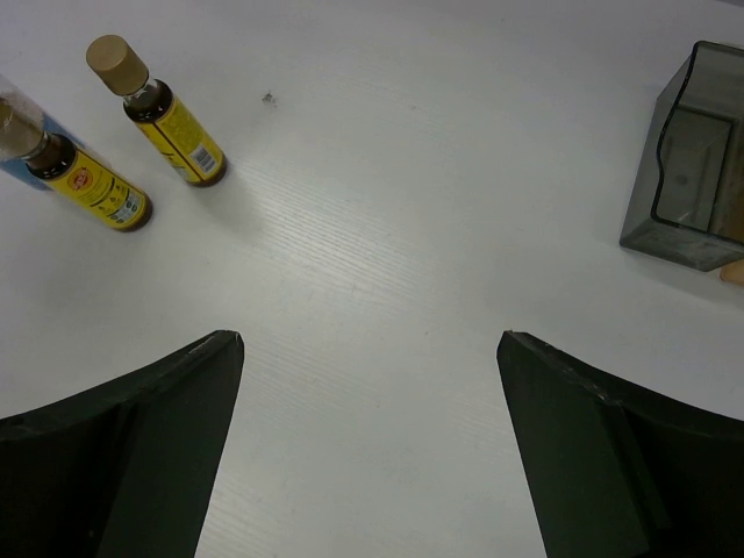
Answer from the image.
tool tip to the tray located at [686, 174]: 37.9 cm
